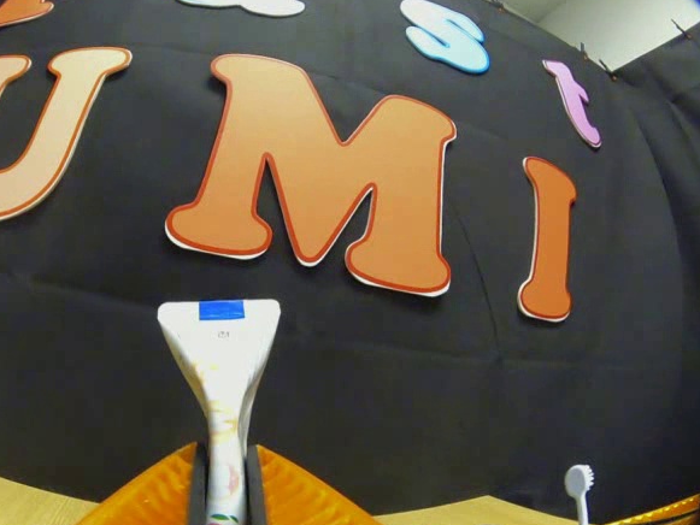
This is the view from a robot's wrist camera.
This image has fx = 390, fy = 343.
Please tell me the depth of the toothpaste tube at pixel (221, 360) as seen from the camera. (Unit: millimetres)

Roughly 131 millimetres from the viewpoint.

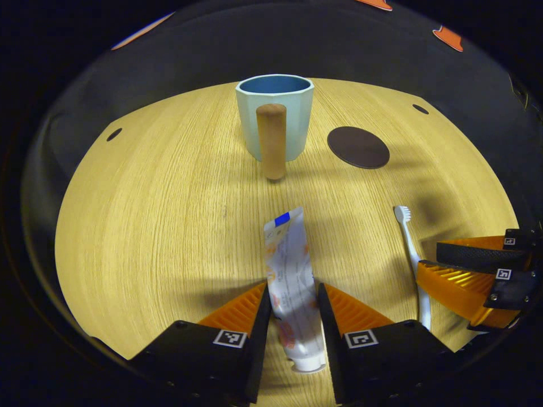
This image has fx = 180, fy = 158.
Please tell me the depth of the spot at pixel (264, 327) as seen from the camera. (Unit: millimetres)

Roughly 80 millimetres from the viewpoint.

